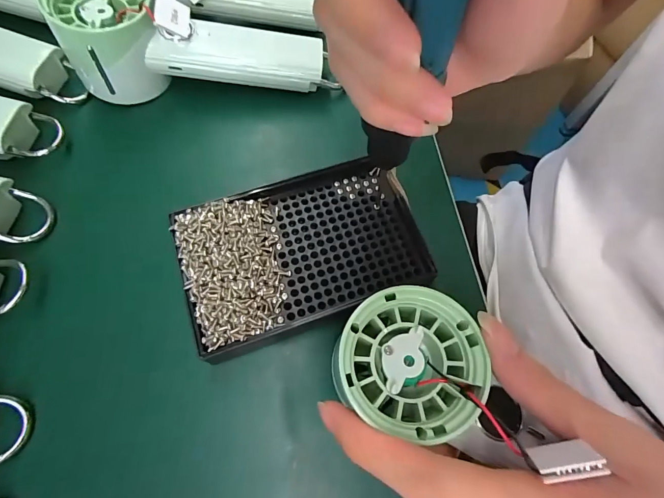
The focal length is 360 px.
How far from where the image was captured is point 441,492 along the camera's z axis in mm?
122

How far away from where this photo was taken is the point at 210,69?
0.829ft

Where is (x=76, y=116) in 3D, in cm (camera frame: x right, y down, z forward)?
(-18.4, -9.5, 25.8)

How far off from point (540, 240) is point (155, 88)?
0.329 meters

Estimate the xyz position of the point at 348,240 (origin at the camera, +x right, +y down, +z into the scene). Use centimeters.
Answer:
(1.1, -0.5, 21.9)

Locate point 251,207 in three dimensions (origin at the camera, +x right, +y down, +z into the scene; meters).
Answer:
(-0.049, -0.026, 0.221)

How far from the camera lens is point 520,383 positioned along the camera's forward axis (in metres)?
0.144

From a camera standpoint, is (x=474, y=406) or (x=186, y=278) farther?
(x=186, y=278)

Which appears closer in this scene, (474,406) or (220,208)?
(474,406)

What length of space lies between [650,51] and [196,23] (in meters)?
0.287

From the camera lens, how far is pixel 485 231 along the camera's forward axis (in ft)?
1.172

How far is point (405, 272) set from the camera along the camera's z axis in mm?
214

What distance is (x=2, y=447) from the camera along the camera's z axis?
0.592ft

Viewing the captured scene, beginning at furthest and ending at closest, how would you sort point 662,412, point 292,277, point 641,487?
point 662,412, point 292,277, point 641,487

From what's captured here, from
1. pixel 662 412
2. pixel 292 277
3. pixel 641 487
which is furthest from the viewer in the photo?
pixel 662 412

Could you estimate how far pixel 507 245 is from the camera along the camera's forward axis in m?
0.327

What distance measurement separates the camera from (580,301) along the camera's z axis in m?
0.277

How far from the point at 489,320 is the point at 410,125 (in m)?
0.090

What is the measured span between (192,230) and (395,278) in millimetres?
120

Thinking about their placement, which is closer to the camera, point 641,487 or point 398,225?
point 641,487

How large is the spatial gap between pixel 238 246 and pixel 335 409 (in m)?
0.104

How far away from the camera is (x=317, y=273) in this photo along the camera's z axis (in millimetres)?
210
